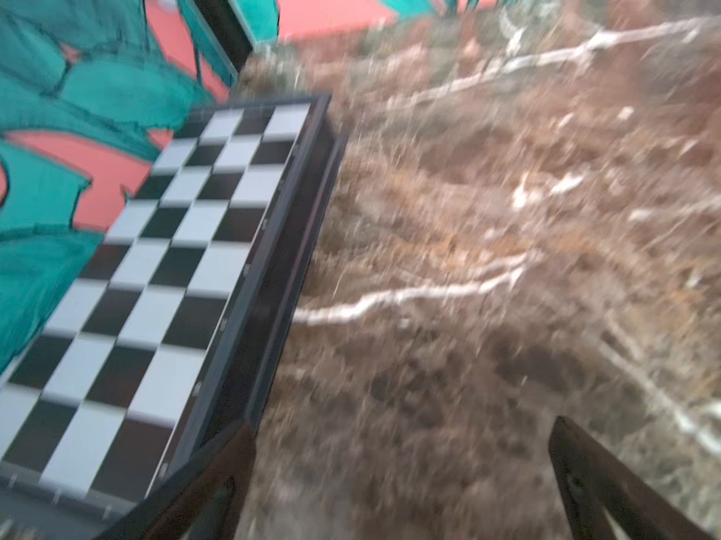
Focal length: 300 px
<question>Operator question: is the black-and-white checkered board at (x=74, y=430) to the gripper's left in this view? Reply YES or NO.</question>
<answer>YES</answer>
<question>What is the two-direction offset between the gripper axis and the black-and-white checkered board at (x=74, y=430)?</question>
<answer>left: 15 cm, down: 4 cm</answer>
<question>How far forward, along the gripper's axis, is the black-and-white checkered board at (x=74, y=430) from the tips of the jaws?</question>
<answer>~3 cm</answer>
